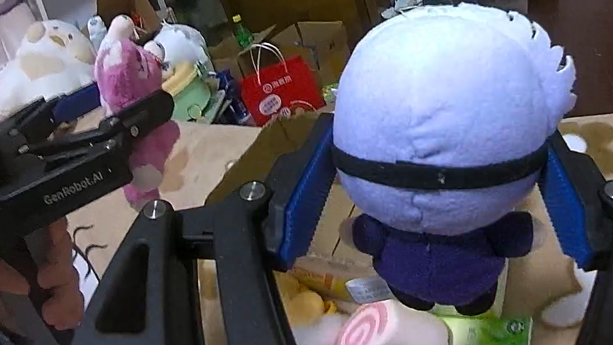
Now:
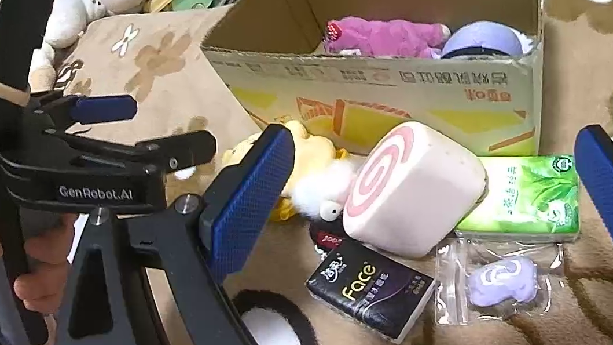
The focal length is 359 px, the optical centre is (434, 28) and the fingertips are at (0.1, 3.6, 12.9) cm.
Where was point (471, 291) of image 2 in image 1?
out of view
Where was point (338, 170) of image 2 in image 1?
[327, 323]
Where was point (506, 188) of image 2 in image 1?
[466, 344]
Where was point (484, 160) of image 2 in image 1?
[449, 321]
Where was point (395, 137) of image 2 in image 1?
[372, 309]
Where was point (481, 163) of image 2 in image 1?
[446, 325]
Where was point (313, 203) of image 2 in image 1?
out of view
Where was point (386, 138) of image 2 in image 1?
[365, 308]
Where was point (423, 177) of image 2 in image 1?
out of view
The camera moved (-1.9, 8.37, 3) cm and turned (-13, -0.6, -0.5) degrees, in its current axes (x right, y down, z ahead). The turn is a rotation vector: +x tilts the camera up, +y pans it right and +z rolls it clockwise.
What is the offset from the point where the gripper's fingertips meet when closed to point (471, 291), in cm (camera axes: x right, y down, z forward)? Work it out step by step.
Match in image 1: out of view, so can't triangulate
Depth by eye ~ 16.7 cm
Right of the camera ~ 2.1 cm
Down from the camera ~ 15.4 cm
Offset = (right, down, depth) - fingertips = (2.1, 15.4, 16.7) - (0.1, 3.6, 12.9) = (2.0, 11.8, 3.8) cm
If I closed now, would that point be between the fingertips? no
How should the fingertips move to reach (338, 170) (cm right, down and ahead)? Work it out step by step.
Match in image 1: (327, 323)
Lens distortion: too large to triangulate
Depth by eye ~ 20.7 cm
Right of the camera ~ -6.1 cm
Down from the camera ~ 9.0 cm
Offset = (right, down, depth) - fingertips = (-6.1, 9.0, 20.7) - (0.1, 3.6, 12.9) = (-6.2, 5.4, 7.8) cm
If I closed now, would that point be between the fingertips? no
